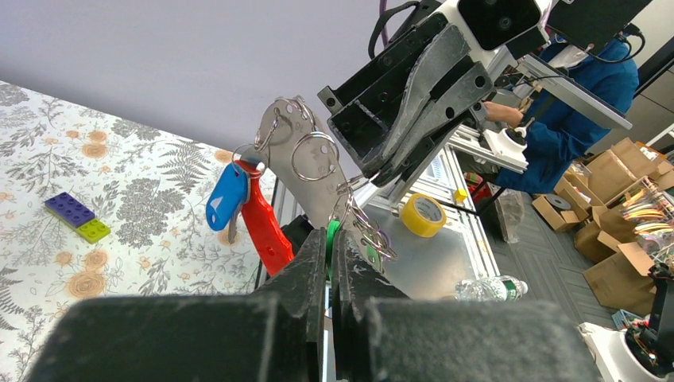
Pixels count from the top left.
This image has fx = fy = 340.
Estimate how far from the lens pixel (606, 182) is. Report lengths in meters. Reply in plain English. -> Close to 3.22 m.
So how far away from us is pixel (99, 142) in this picture in meters? Reply in plain English. -> It's about 0.65 m away.
How far apart are pixel (520, 134) and pixel (428, 307) in real space, point to point in meters? Reply in plain English. -> It's about 1.46 m.
Determine whether pixel (544, 107) is positioned farther from the camera than pixel (428, 307). Reply YES or NO. -> YES
Find the distance between pixel (655, 186) and the camera. Report lengths in meters. Reply in plain English. -> It's about 2.94 m away.
